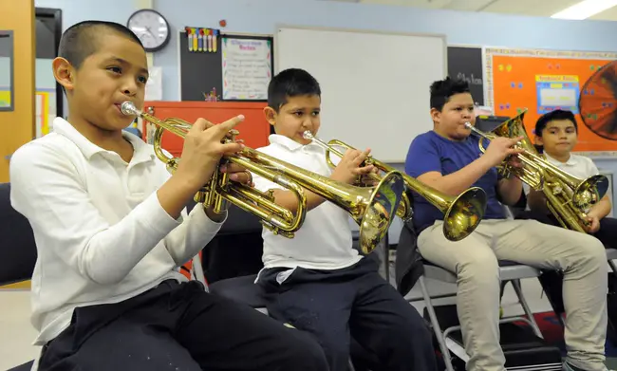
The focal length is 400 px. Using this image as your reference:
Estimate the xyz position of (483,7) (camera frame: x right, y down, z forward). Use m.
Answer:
(2.17, -2.21, 4.99)

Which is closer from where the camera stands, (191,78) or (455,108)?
(455,108)

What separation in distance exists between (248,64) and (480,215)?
283 cm

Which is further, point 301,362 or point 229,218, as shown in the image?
point 229,218

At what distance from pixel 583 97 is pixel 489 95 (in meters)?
1.12

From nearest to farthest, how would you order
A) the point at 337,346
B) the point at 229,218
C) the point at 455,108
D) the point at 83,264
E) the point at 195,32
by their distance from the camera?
the point at 83,264 → the point at 337,346 → the point at 229,218 → the point at 455,108 → the point at 195,32

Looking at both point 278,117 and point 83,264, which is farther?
point 278,117

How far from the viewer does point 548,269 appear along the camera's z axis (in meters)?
1.64

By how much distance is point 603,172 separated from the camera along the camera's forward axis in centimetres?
360

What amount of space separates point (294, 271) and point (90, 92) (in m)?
0.76

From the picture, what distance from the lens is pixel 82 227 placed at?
0.79 m

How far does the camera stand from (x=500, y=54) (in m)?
4.16

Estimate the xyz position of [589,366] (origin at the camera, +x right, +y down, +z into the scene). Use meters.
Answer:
(1.03, 0.66, 1.47)

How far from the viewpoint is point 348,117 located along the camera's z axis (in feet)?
12.5

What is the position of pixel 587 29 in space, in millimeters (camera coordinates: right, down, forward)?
(3070, -1715, 4441)

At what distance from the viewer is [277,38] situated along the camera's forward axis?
12.0 ft

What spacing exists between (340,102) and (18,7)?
2.53 m

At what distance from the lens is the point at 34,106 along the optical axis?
2.76 meters

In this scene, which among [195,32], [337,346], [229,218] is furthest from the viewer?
[195,32]

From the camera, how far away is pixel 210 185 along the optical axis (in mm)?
986

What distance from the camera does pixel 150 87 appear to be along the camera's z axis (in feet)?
11.2

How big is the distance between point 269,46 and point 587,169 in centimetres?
268

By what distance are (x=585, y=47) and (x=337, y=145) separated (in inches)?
165
